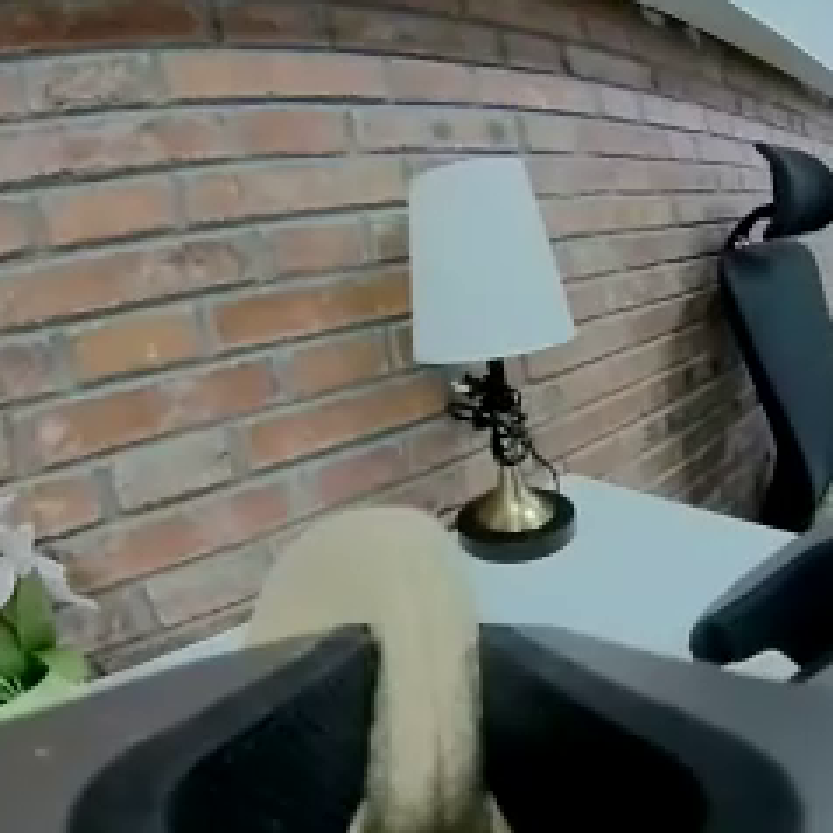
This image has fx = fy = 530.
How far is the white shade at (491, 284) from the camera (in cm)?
47.3
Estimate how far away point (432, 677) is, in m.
0.098
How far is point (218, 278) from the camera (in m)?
0.461
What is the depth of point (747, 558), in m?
0.424
